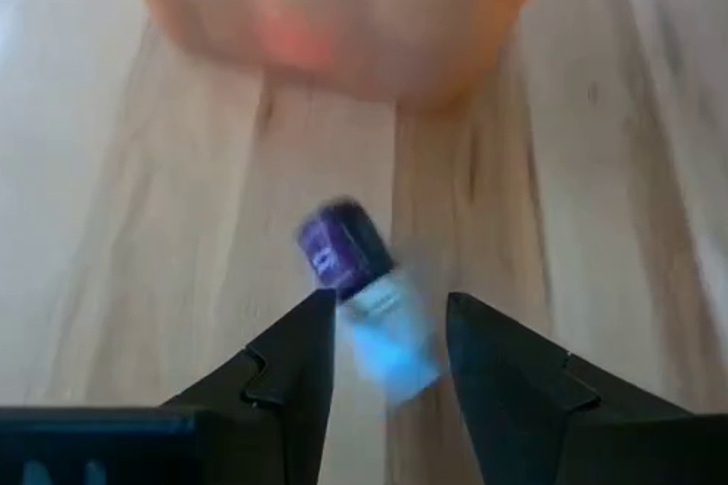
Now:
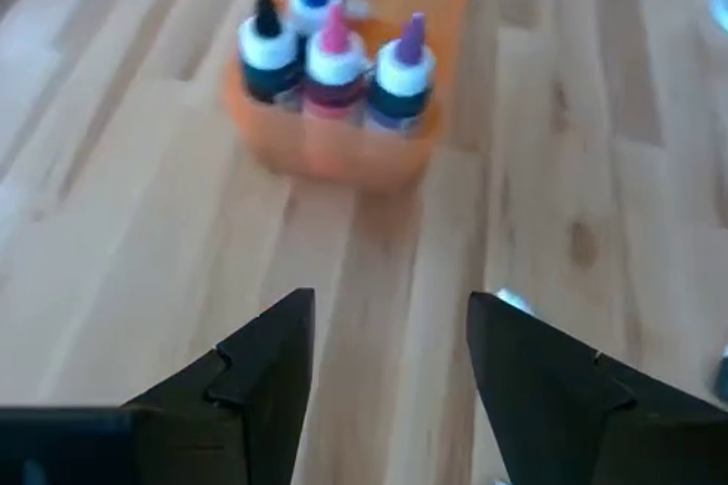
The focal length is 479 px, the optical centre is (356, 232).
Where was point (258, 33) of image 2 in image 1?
out of view
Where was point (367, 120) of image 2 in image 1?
out of view
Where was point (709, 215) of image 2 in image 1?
out of view
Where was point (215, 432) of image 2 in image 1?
on the gripper
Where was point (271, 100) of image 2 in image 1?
out of view
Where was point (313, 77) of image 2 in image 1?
out of view
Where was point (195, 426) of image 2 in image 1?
on the gripper
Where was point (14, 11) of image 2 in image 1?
out of view
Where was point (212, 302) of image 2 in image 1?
[101, 346]
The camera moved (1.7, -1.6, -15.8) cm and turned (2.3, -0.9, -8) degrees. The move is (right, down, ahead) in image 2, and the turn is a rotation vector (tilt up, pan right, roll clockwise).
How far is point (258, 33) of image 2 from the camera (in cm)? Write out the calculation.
Same point in image 1: out of view, so can't triangulate
Estimated depth ≈ 24.1 cm
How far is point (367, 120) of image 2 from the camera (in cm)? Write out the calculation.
Same point in image 1: out of view, so can't triangulate
Estimated depth ≈ 27.1 cm
